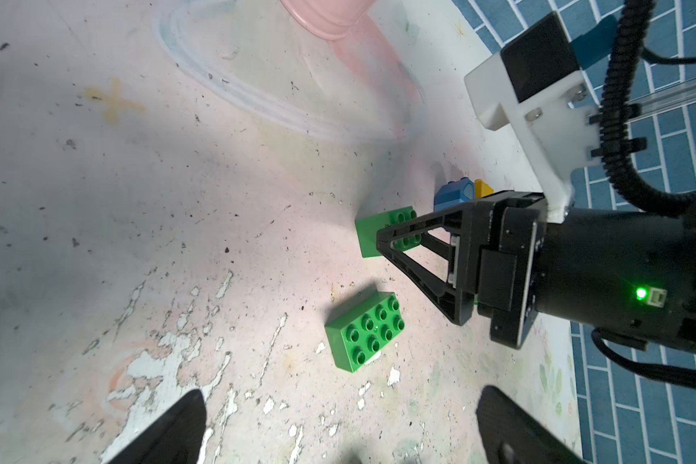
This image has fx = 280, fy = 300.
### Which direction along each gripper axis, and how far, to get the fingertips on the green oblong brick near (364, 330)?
1.7 centimeters right, 6.6 centimeters down, 9.2 centimeters forward

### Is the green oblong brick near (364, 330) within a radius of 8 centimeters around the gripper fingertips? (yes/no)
no

